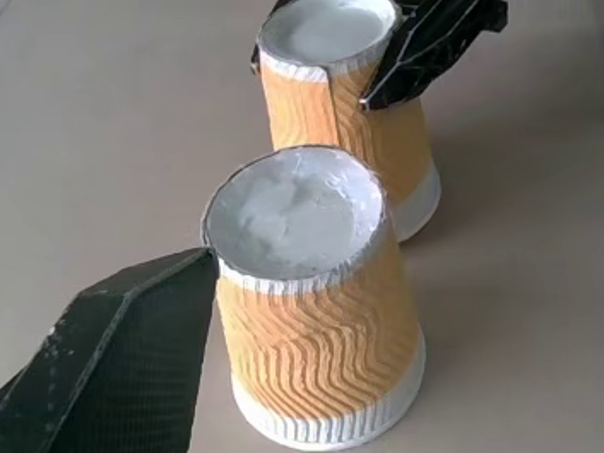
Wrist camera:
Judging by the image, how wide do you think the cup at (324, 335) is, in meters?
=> 0.054 m
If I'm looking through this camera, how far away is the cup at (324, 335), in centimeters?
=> 18.7 cm
